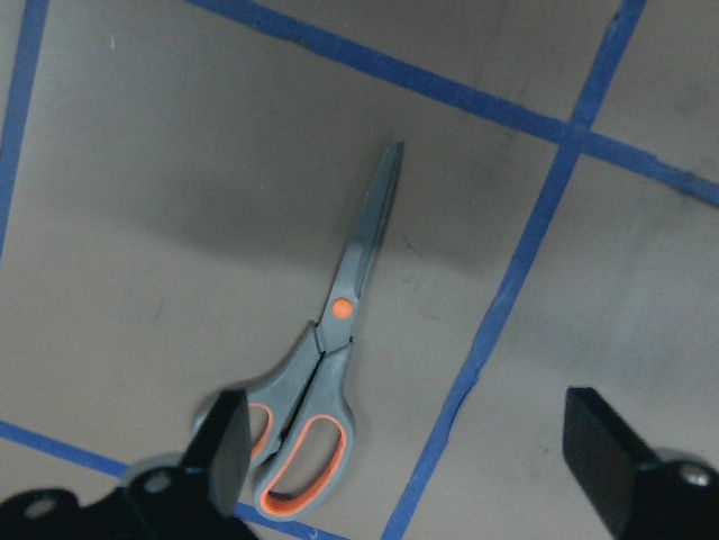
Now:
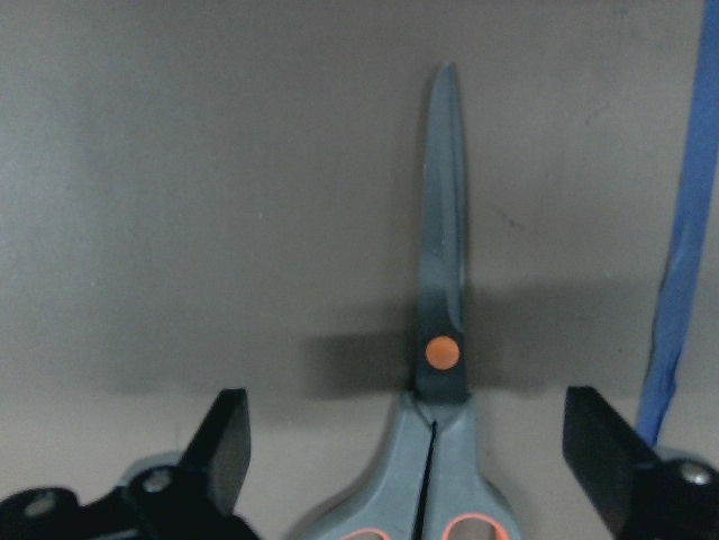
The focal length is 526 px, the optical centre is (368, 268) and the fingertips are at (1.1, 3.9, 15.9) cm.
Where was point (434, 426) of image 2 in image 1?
[323, 353]
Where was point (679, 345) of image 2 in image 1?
[486, 354]
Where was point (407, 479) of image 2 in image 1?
[296, 380]
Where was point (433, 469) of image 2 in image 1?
[313, 379]
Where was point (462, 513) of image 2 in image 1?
[322, 413]
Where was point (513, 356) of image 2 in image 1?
[385, 328]
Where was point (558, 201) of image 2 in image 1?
[440, 242]
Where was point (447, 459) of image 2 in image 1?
[324, 376]
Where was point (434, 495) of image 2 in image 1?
[309, 395]
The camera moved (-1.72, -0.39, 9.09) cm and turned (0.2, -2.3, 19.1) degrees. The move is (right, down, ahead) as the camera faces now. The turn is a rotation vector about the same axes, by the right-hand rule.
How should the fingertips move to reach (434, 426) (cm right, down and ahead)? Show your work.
In image 1: (323, 353)
Lens distortion: small
Without the rotation = (323, 353) rotated by (-0.2, 2.3, -19.1) degrees = (374, 361)
Shift in y = 361 - 426 = -65 px
Pixels from centre = 361 - 268 = 93 px
Depth = (focal length * move down - pixels from centre * move ahead) / shift = (526 * (-0.39) - 93 * 9.09) / (-65) = (-205.14 - 845.37) / (-65) = -1050.51 / (-65) = 16.2 cm
Right of the camera = (x - centre x) * depth / focal length = (434 - 368) * 16.2 / 526 = 2.0 cm
Down from the camera = (y - centre y) * depth / focal length = (426 - 268) * 16.2 / 526 = 4.9 cm
Offset = (right, down, depth) - fingertips = (2.0, 4.9, 16.2) - (1.1, 3.9, 15.9) = (0.9, 1.0, 0.3) cm
Would closing now pinch that exact spot? maybe
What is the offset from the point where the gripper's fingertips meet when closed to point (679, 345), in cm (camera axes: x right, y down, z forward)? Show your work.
In image 1: (486, 354)
Lens distortion: small
Without the rotation = (486, 354) rotated by (-0.2, 2.3, -19.1) degrees = (530, 309)
Shift in x = 530 - 679 = -149 px
Pixels from centre = 530 - 368 = 162 px
Depth = (focal length * move right - pixels from centre * move ahead) / shift = (526 * (-1.72) - 162 * 9.09) / (-149) = (-904.72 - 1472.58) / (-149) = -2377.3 / (-149) = 16.0 cm
Right of the camera = (x - centre x) * depth / focal length = (679 - 368) * 16.0 / 526 = 9.5 cm
Down from the camera = (y - centre y) * depth / focal length = (345 - 268) * 16.0 / 526 = 2.3 cm
Offset = (right, down, depth) - fingertips = (9.5, 2.3, 16.0) - (1.1, 3.9, 15.9) = (8.4, -1.6, 0.1) cm
Would closing now pinch that exact spot? no
